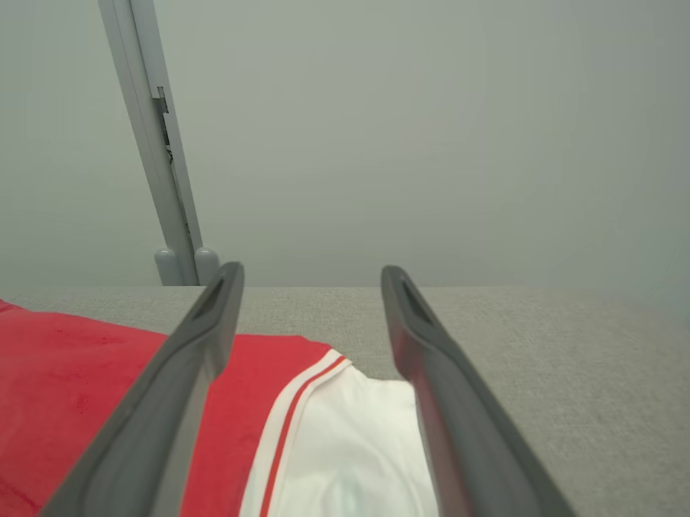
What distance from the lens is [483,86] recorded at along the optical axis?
0.467 meters

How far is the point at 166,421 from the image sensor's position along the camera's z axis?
6.0cm

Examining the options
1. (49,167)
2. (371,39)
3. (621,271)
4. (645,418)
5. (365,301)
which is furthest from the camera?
(621,271)

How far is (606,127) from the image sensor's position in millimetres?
500

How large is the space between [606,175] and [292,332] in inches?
20.99

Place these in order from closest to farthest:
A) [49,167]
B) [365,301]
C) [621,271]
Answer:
[365,301] → [49,167] → [621,271]

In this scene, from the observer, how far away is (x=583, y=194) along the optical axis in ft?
1.821

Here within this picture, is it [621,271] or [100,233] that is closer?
[100,233]

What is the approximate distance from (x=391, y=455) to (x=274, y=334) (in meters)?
0.113

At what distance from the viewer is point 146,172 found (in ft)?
1.678

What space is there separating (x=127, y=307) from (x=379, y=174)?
37.9 centimetres

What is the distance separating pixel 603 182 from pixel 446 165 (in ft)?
0.783

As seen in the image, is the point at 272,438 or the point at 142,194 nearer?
the point at 272,438

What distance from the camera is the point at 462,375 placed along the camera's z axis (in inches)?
2.89

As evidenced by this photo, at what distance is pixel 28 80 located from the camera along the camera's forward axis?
1.398 feet

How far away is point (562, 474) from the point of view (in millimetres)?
195

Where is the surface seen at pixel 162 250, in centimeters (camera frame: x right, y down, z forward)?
(-31.6, -1.4, 58.3)

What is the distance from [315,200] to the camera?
21.76 inches

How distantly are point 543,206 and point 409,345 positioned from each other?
0.572 m

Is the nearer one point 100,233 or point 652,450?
point 652,450

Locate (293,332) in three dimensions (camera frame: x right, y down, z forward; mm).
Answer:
(-41, 59, 279)

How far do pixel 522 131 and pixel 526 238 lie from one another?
0.593 feet

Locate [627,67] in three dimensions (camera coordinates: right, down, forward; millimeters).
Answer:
(361, -244, 457)
